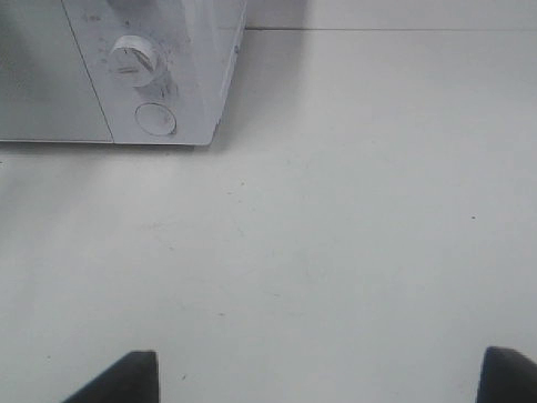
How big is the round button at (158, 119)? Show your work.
Actual size ≈ 3.5 cm
Edges: (137, 119), (175, 119)
Apparent size = 175 − 137 = 38 px
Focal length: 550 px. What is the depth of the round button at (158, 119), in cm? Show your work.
Depth = focal length × actual size ÷ apparent size = 550 × 3.5 ÷ 38 = 50.7 cm
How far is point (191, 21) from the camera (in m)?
0.441
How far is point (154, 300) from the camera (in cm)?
43.1
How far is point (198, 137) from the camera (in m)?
0.515
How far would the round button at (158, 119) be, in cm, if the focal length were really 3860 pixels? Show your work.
Depth = focal length × actual size ÷ apparent size = 3860 × 3.5 ÷ 38 = 355.5 cm
